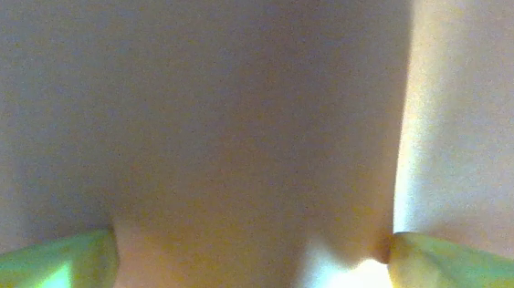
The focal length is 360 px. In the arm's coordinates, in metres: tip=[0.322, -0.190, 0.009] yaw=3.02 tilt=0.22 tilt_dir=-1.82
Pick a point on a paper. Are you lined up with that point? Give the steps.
Paper: pixel (246, 84)
Where the gripper would land: (251, 249)
Gap right in the picture ~ 0.000 m
Gap up in the picture ~ 0.044 m
Picture right, in the arm's axes = (cos(yaw), sin(yaw)) = (cos(3.02), sin(3.02)) = (-0.993, 0.121)
Picture up, in the arm's axes = (-sin(yaw), cos(yaw)) = (-0.121, -0.993)
Move = gap right * picture right + gap up * picture up = 0.000 * (-0.993, 0.121) + 0.044 * (-0.121, -0.993) = (-0.005, -0.044) m
New position = tip + move = (0.322, -0.190) + (-0.005, -0.044) = (0.317, -0.234) m
Distance to move = sqrt((-0.005)**2 + (-0.044)**2) = 0.044 m
Lined up (within 0.02 m)? 0.044 >= 0.02, so no
